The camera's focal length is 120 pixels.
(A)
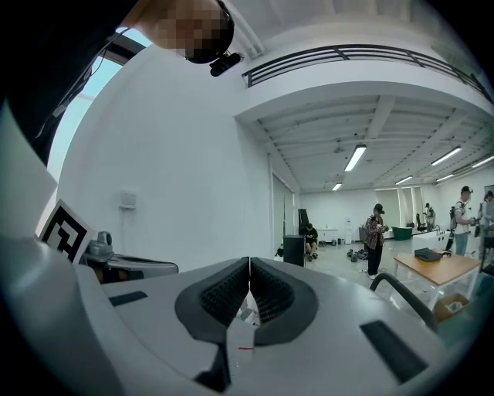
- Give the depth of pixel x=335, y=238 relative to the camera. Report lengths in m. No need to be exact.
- 4.6 meters
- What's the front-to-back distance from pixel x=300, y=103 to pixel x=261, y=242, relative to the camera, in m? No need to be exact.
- 0.7 meters
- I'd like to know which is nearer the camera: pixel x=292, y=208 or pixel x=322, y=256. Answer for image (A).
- pixel x=322, y=256
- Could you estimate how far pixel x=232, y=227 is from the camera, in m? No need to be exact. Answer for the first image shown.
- 1.1 meters
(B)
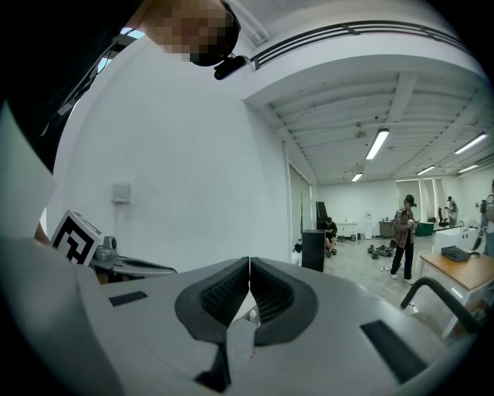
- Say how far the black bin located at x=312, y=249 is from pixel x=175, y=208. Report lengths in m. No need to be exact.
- 2.1 meters
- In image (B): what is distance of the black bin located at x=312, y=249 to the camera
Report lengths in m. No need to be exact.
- 1.8 meters
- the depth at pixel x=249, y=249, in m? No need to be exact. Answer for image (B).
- 1.0 meters
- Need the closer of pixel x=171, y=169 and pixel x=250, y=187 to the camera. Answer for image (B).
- pixel x=171, y=169
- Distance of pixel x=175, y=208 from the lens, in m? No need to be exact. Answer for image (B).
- 0.6 meters
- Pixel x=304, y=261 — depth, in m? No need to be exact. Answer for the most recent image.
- 1.9 meters
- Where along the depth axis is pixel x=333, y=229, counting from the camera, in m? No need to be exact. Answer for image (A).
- 4.7 meters
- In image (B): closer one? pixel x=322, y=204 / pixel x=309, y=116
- pixel x=309, y=116
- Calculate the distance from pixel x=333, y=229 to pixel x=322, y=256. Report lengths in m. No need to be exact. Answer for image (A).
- 1.8 meters
